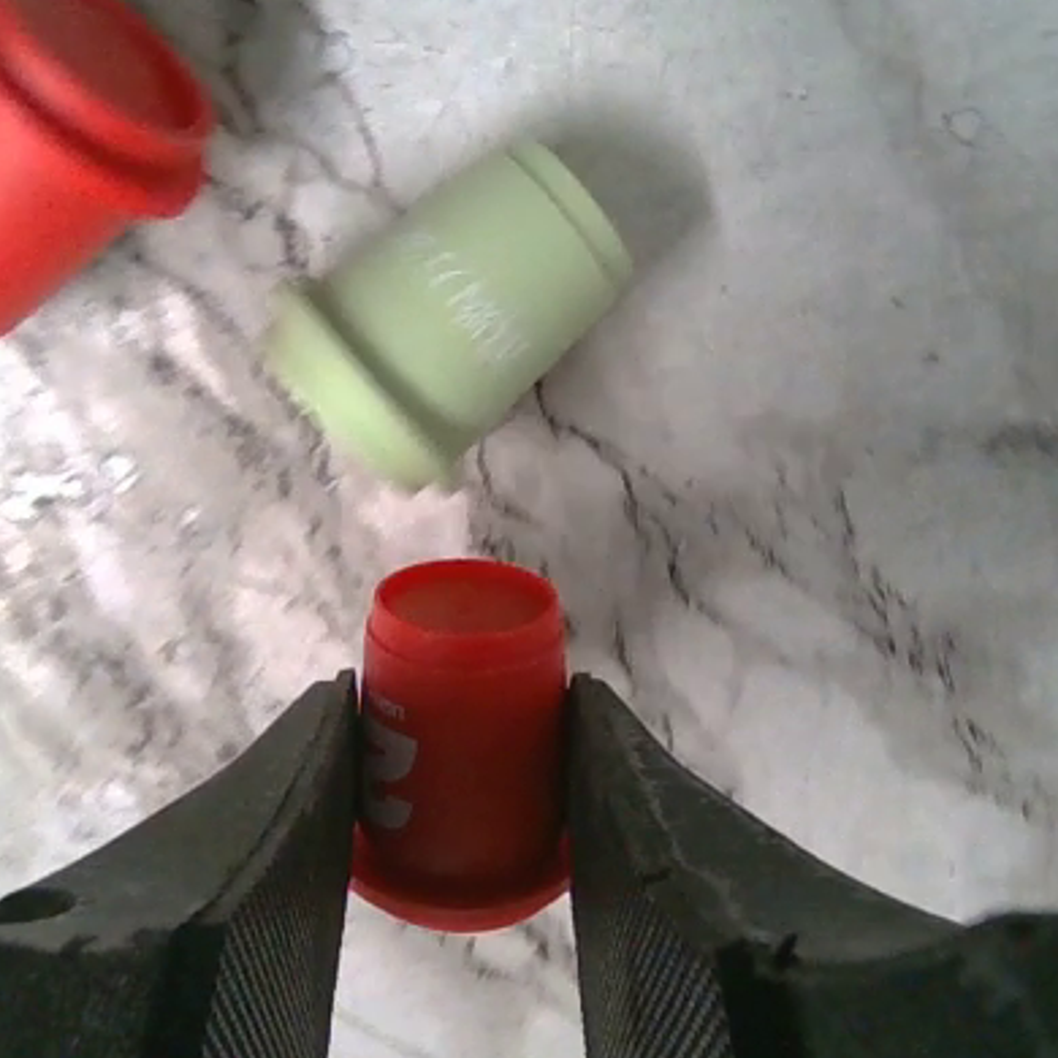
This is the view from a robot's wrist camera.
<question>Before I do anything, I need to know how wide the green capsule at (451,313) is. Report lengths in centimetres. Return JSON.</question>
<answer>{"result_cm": 3.0}</answer>
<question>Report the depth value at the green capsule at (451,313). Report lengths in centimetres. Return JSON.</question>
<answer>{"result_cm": 13.3}</answer>
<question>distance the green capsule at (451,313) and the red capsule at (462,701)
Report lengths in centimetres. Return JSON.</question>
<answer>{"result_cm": 4.8}</answer>
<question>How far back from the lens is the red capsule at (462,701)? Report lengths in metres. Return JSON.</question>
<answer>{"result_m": 0.127}</answer>
